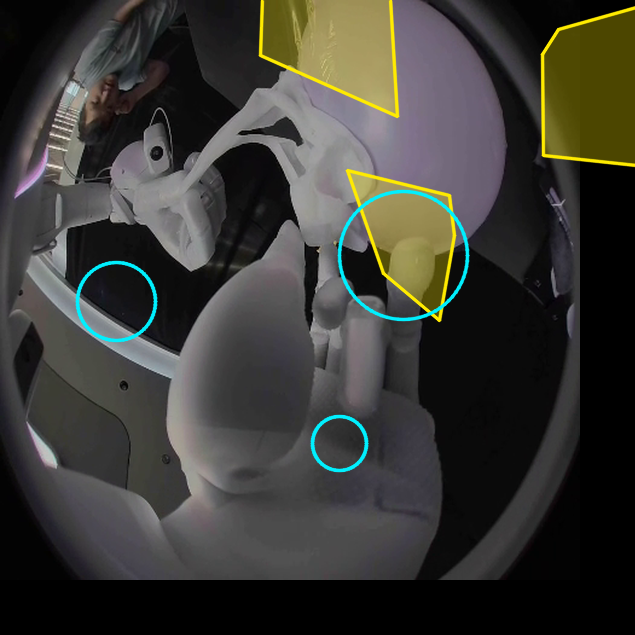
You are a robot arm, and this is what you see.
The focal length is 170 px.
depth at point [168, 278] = 40 inches
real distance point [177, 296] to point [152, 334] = 19 inches
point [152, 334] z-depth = 46 inches
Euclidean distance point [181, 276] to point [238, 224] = 21 inches
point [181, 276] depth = 42 inches
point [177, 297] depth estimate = 44 inches
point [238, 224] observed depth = 44 inches
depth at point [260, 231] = 47 inches
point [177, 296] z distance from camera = 44 inches
